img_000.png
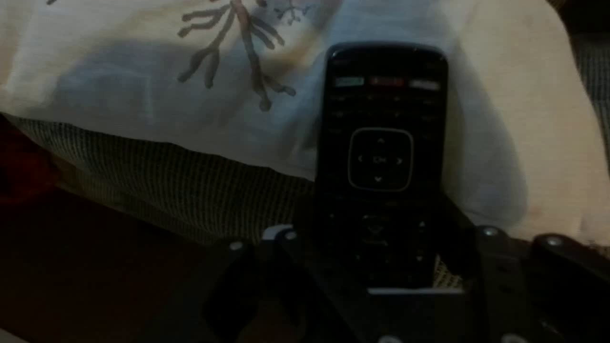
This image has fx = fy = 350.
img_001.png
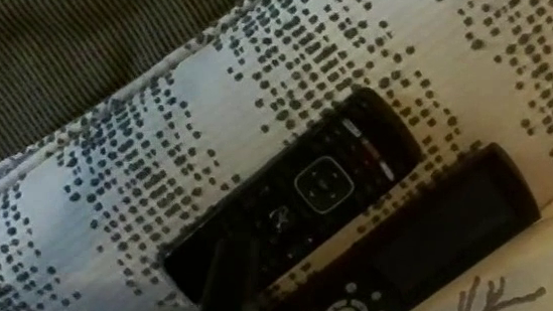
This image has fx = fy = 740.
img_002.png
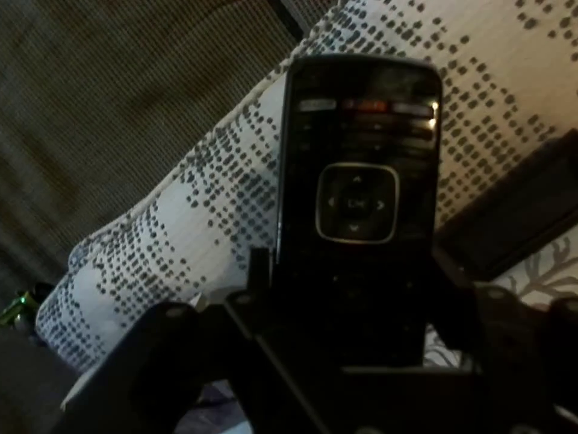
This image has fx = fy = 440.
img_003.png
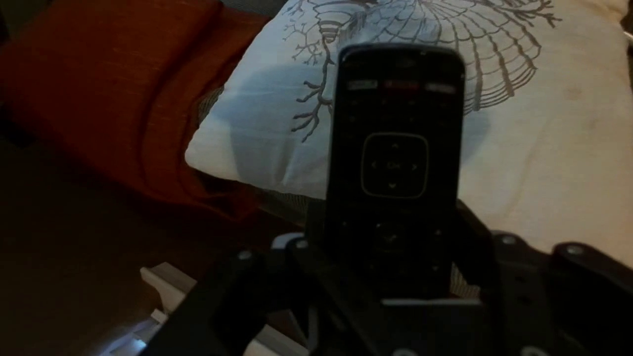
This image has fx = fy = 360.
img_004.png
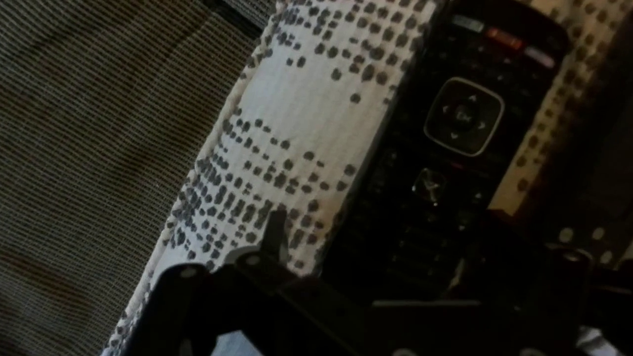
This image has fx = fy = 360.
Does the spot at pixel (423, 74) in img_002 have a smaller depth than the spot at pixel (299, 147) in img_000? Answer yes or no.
Yes
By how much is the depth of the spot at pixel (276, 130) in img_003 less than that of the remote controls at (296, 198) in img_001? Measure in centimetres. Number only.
5.3
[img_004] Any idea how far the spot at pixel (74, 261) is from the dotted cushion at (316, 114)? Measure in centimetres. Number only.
32.0
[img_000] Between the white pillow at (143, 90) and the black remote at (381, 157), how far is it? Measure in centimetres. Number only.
11.4
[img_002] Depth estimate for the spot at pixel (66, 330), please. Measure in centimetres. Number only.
39.3
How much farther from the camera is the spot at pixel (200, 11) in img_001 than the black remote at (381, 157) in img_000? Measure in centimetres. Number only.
43.0
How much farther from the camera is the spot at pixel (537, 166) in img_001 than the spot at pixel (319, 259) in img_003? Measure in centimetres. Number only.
31.1
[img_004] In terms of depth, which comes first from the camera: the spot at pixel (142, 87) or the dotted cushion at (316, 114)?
dotted cushion at (316, 114)
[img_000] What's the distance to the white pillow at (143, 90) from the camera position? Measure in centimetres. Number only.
16.5
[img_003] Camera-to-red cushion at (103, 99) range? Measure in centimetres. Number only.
54.7
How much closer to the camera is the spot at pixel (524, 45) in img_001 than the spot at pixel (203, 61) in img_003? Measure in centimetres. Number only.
16.1
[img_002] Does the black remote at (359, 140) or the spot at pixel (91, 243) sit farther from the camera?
spot at pixel (91, 243)
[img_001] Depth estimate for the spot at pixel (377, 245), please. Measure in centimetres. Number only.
41.5
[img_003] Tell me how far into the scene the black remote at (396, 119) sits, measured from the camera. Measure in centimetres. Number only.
14.6
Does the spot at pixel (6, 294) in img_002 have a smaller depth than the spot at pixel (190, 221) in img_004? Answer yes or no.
No
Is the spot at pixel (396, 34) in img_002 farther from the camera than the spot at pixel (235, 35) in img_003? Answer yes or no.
No
